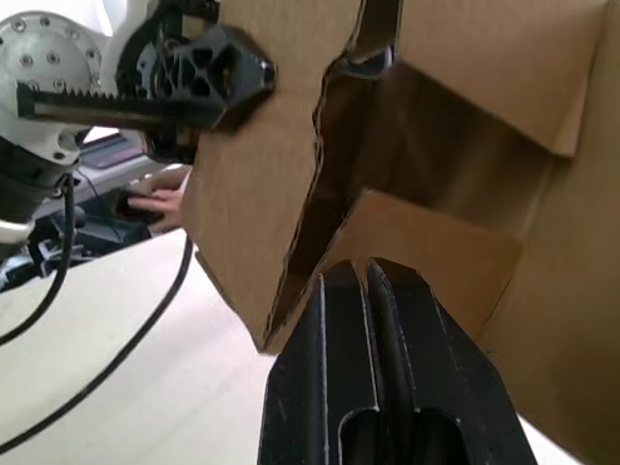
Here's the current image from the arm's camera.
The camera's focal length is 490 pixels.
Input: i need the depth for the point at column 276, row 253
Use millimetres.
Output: 113 mm
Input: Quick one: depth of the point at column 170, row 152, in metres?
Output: 0.176 m
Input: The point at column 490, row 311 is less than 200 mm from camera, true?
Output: yes
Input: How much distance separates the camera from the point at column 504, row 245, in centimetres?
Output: 11.6 cm
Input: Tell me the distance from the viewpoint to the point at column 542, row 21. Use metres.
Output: 0.097 m
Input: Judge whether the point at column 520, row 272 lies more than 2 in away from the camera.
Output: yes
